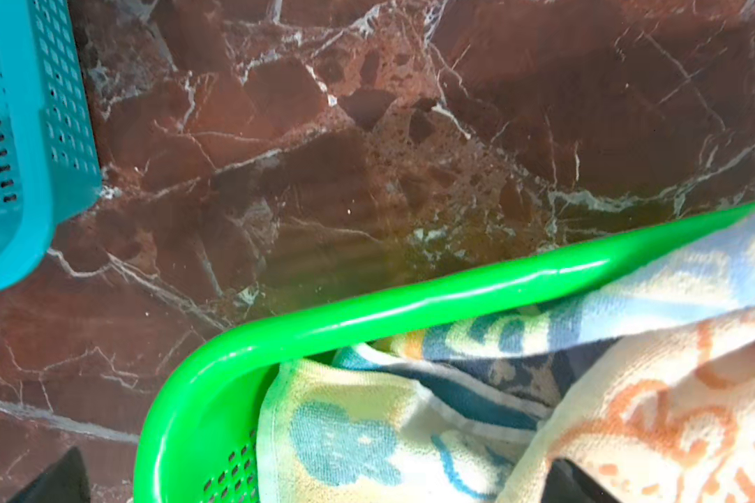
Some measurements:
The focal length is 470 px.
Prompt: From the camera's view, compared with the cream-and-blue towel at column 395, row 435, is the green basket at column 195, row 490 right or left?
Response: left

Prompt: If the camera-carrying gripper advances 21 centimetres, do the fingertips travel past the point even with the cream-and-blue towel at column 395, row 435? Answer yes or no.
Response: yes

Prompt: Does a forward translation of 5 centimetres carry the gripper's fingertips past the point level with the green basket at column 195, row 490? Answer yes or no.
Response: no

